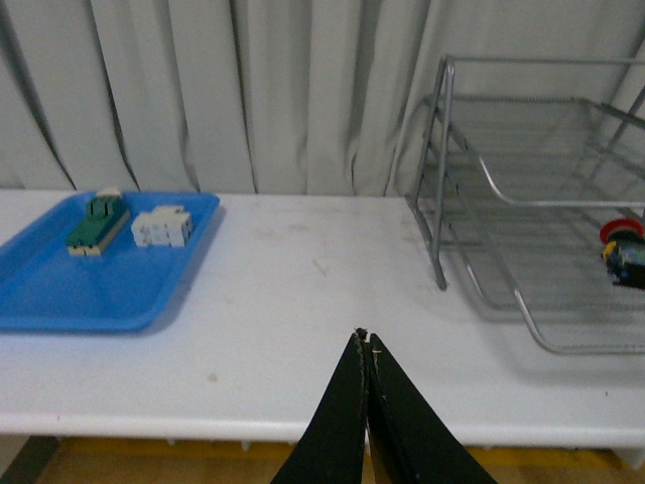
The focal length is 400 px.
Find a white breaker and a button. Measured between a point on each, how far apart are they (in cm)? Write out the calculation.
White breaker: at (162, 227), depth ~ 58.4 cm
Button: at (625, 253), depth ~ 37.7 cm
Gap in the image plane ~ 52.0 cm
Depth gap = 58.4 - 37.7 = 20.7 cm
Distance = sqrt(gap in the image plane**2 + depth gap**2) = sqrt(52.0**2 + 20.7**2) = 56.0 cm
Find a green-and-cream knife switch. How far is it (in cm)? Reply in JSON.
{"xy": [97, 221], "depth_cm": 60.6}
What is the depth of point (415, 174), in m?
0.714
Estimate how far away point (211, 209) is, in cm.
64.6
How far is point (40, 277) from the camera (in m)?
0.533
